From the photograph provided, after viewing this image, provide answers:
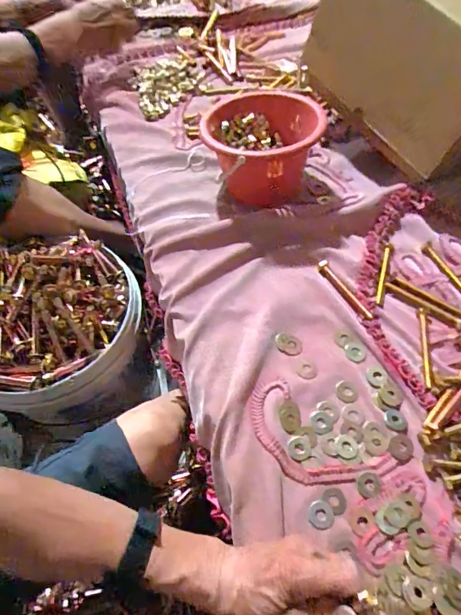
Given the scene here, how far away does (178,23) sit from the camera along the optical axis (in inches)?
37.54

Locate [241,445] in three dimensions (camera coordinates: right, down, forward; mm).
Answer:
(12, 151, 452)

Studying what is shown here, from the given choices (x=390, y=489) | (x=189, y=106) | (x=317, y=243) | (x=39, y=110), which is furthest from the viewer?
(x=39, y=110)

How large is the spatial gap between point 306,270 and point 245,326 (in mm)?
126

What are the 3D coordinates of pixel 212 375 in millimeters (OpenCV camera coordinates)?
(-21, 81, 497)

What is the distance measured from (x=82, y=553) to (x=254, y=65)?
0.918 meters

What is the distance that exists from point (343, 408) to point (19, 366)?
463 mm

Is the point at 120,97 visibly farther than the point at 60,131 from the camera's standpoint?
No

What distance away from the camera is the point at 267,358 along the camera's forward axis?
50.6 cm

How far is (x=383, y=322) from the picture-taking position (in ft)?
1.731

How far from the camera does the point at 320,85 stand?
2.633 feet

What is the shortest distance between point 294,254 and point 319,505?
1.077 feet

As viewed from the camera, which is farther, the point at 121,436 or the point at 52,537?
the point at 121,436

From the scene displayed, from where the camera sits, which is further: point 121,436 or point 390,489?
point 121,436

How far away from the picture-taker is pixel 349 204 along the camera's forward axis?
2.011 feet

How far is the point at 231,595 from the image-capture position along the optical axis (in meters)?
0.350

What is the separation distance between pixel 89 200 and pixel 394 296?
29.63 inches

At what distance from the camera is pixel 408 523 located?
41.2cm

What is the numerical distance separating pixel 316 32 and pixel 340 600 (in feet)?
2.705

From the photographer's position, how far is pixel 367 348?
1.667 feet

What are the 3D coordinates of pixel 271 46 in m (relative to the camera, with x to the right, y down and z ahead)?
(0.091, -0.578, 0.917)

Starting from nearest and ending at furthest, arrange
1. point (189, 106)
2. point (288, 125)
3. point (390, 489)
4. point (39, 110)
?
point (390, 489)
point (288, 125)
point (189, 106)
point (39, 110)

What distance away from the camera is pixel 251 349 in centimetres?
51.0
